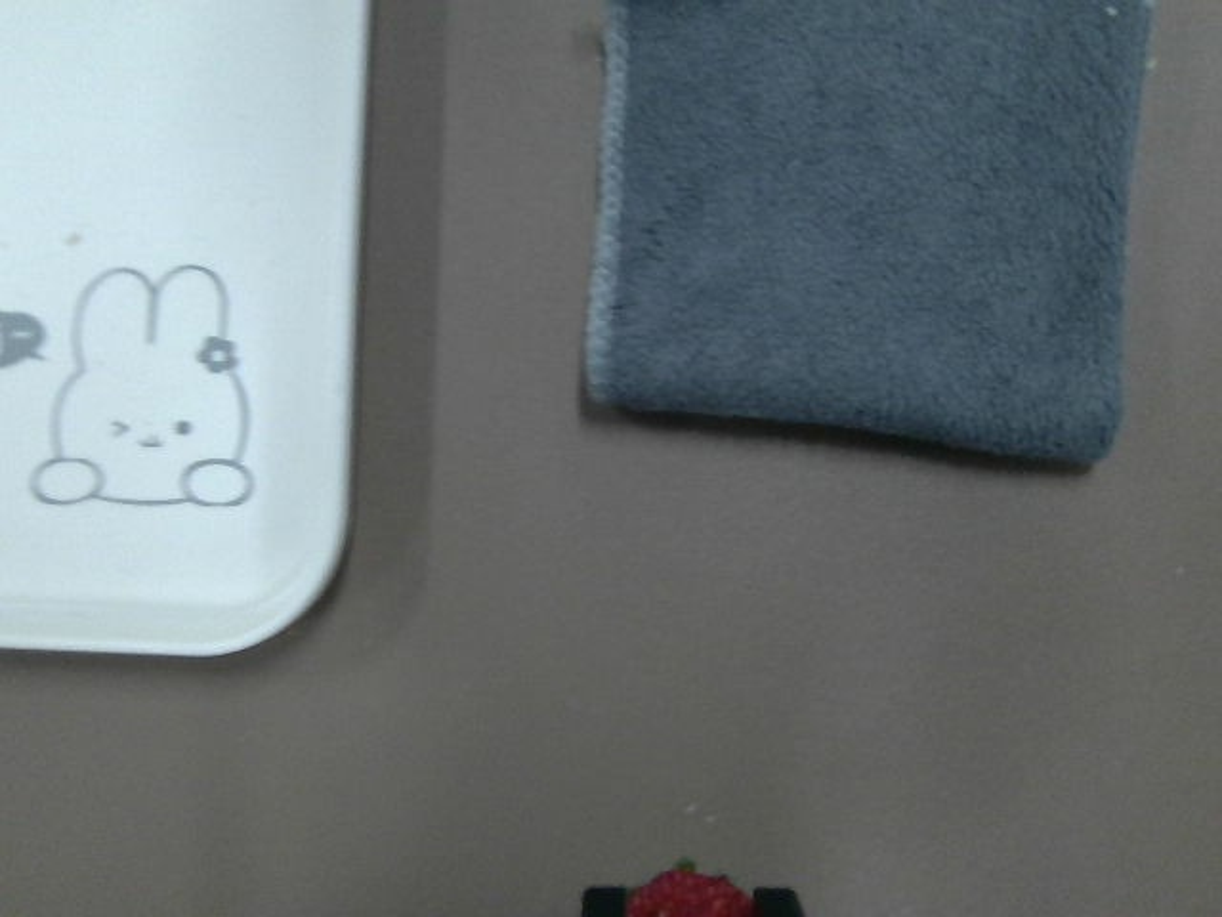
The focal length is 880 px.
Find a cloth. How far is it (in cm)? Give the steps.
Pixel: (871, 213)
Endpoints: (600, 197), (1125, 234)
Span in the image = sqrt((1125 - 600)^2 + (234 - 197)^2) = 526 px
True span: about 12.4 cm
Depth = focal length * true span / span in the image = 880 * 12.4 / 526 = 20.7 cm
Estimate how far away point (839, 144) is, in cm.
21.5
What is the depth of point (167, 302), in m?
0.23
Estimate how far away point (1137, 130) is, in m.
0.21
